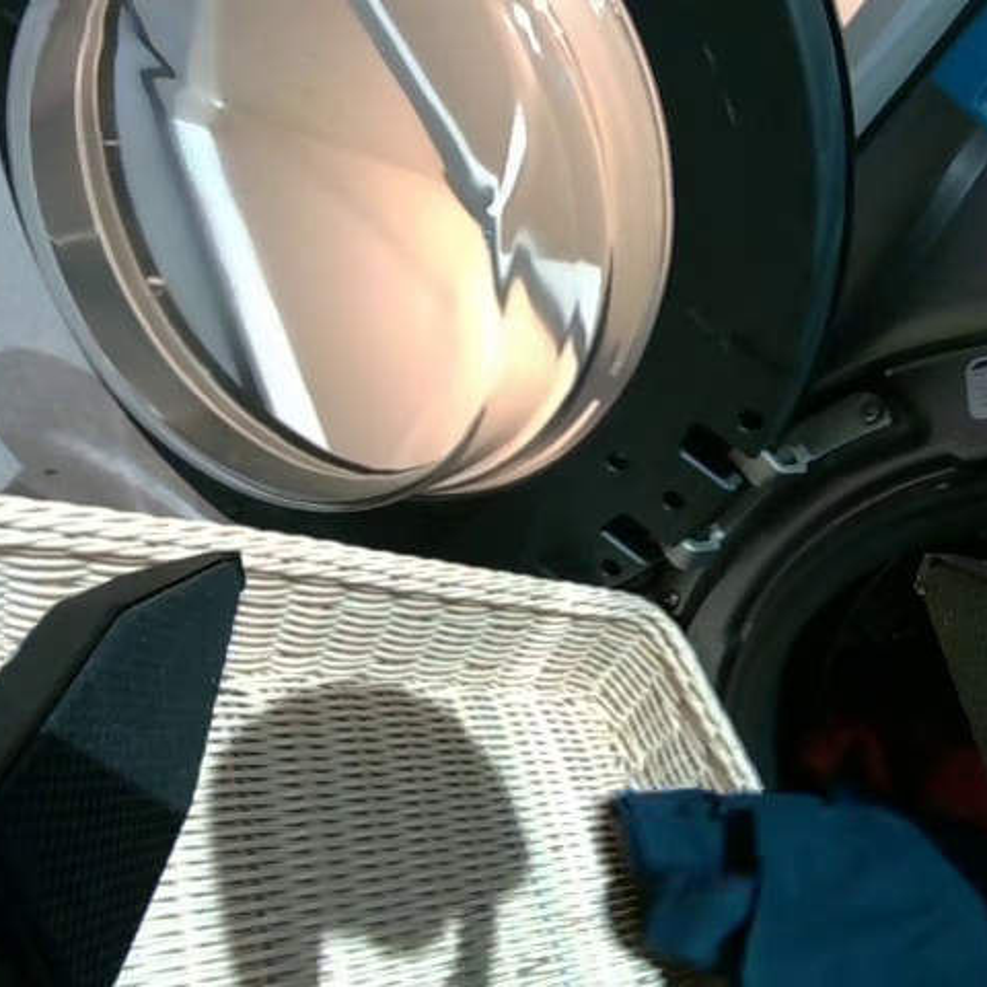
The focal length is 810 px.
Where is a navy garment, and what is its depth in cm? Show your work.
Location: (765, 889)
Edge pixels: (638, 888), (971, 888)
Size in the image = 971 - 638 = 333 px
Physical size ≈ 13.9 cm
Depth = focal length · physical size / size in the image = 810 · 13.9 / 333 = 33.8 cm
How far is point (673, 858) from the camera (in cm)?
34.6
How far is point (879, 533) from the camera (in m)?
0.352
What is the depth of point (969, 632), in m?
0.097
